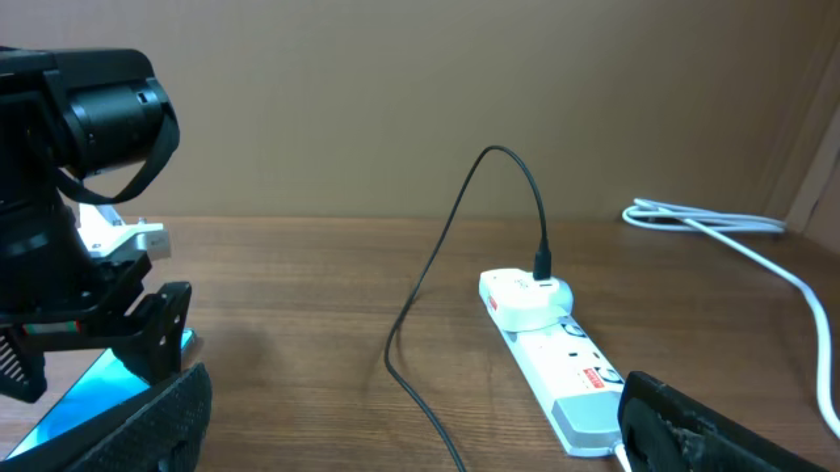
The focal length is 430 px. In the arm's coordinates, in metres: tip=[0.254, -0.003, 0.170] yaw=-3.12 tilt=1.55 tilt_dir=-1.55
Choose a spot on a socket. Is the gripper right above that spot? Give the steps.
Socket: pixel (558, 361)
Spot straight below the gripper: below the picture
Gap right in the picture ≈ 0.112 m
Gap up in the picture ≈ 0.187 m
Picture right, in the arm's axes = (cos(yaw), sin(yaw)) = (cos(-3.12), sin(-3.12)) = (-1.000, -0.022)
Picture up, in the arm's axes = (-sin(yaw), cos(yaw)) = (0.022, -1.000)
Move = gap right × picture right + gap up × picture up = 0.112 × (-1.000, -0.022) + 0.187 × (0.022, -1.000) = (-0.108, -0.189) m
New position = tip + move = (0.254, -0.003) + (-0.108, -0.189) = (0.146, -0.192) m
Length of the move = √((-0.108)² + (-0.189)²) = 0.218 m
Lined up (within 0.02 m)? 0.218 ≥ 0.02, so no
